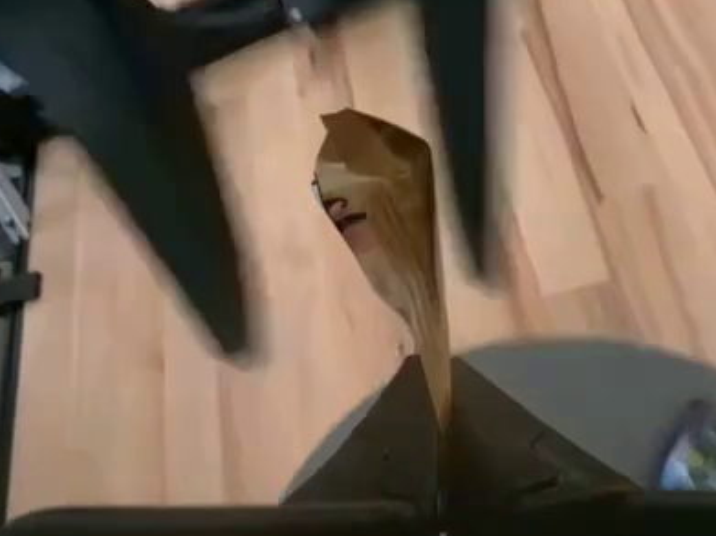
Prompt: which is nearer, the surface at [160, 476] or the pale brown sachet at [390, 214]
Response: The pale brown sachet at [390, 214] sits closer.

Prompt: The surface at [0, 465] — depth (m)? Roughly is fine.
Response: 0.47 metres from the camera.

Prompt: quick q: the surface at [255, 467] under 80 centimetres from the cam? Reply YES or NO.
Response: YES

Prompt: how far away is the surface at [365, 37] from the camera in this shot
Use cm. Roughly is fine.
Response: Approximately 49 centimetres.

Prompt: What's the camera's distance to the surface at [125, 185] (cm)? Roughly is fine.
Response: It's roughly 9 centimetres from the lens.

